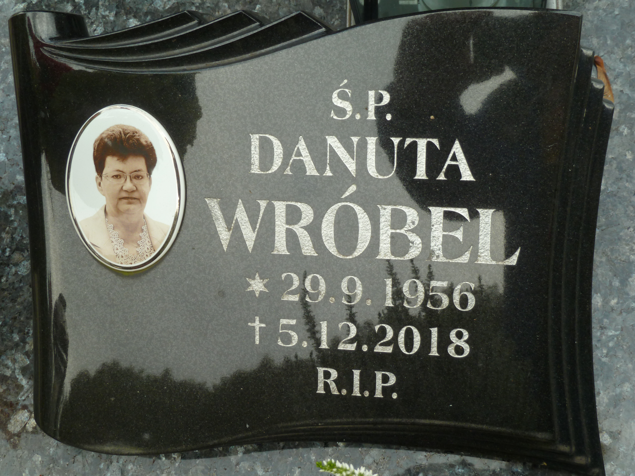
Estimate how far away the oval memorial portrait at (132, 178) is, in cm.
67.5
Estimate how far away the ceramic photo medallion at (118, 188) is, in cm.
67.5
